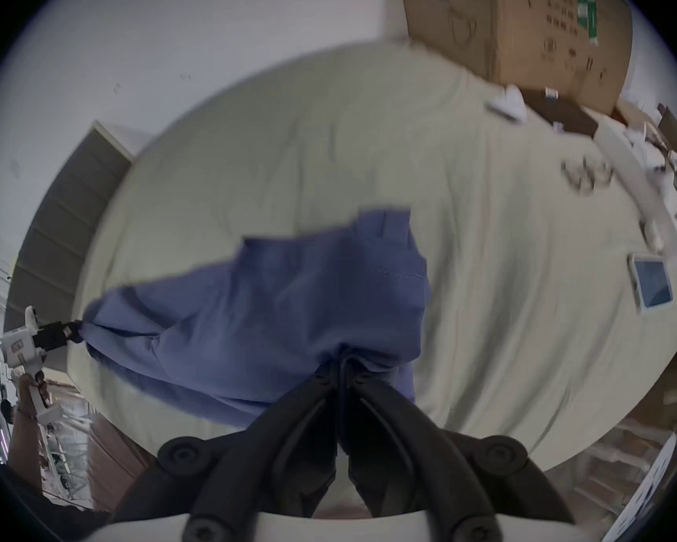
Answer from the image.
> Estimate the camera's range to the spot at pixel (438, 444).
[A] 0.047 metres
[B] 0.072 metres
A
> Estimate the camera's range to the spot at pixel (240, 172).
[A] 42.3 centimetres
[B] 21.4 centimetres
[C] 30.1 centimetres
C
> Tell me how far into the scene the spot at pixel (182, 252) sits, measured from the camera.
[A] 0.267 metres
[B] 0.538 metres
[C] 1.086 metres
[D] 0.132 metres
A
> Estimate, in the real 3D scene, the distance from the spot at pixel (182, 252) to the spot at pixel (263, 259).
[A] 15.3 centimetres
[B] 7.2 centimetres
A
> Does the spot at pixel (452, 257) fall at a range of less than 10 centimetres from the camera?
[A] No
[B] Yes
A
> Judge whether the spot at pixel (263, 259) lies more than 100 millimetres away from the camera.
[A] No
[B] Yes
B
